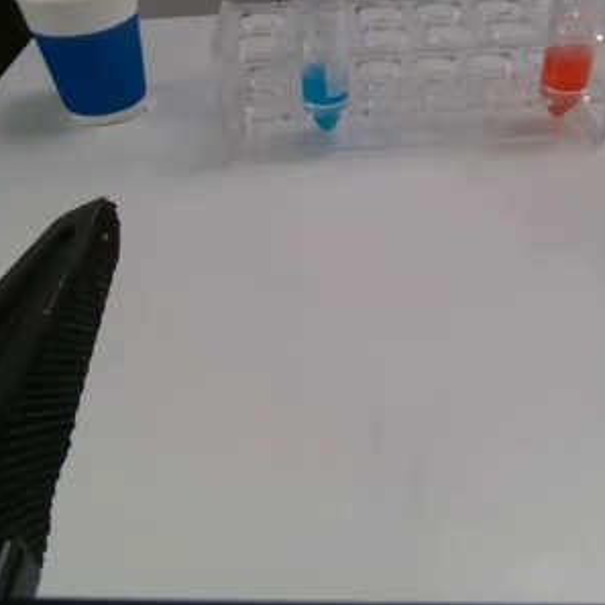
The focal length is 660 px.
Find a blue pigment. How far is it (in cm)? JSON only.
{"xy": [326, 104], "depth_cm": 39.6}
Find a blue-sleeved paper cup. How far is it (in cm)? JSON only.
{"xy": [100, 78], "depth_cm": 43.6}
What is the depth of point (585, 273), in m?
0.325
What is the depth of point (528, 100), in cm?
40.4
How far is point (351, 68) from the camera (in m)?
0.394
